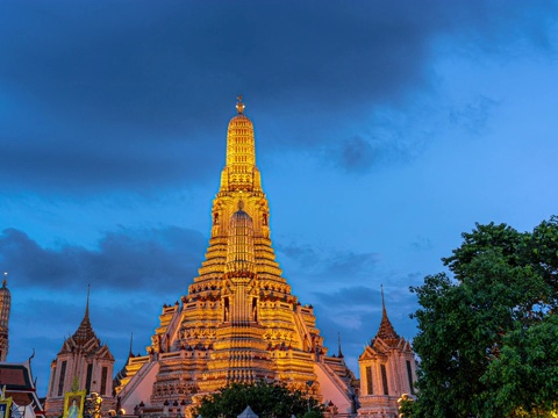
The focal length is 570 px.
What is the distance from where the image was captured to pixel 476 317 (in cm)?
2160

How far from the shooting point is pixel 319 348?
225 ft

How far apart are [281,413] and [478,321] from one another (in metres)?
25.0

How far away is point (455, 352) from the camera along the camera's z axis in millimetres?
23151

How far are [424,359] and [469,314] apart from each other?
111 inches

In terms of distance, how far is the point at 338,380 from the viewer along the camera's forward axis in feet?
206

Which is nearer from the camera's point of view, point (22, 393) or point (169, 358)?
point (22, 393)

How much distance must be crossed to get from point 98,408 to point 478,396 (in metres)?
23.2

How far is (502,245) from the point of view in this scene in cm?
2687

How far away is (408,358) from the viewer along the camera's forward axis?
189 feet

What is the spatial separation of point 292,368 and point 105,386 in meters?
19.9

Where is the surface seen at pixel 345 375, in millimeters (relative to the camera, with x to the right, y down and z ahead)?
(8001, 20128, 69238)

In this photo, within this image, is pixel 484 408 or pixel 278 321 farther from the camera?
pixel 278 321

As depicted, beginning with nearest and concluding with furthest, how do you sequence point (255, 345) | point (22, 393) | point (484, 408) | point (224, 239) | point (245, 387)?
point (484, 408), point (22, 393), point (245, 387), point (255, 345), point (224, 239)

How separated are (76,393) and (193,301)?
46.1 meters

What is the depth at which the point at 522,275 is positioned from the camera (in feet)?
74.1

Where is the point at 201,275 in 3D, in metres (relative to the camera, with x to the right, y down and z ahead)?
(-10.39, 8.98, 75.73)

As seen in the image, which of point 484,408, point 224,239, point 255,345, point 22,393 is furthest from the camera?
point 224,239

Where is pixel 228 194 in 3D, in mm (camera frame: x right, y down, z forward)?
(-7140, -2031, 79578)

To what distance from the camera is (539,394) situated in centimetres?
2002

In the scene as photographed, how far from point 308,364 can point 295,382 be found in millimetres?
3904

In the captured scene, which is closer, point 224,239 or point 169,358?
point 169,358

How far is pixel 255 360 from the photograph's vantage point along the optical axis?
5746 centimetres
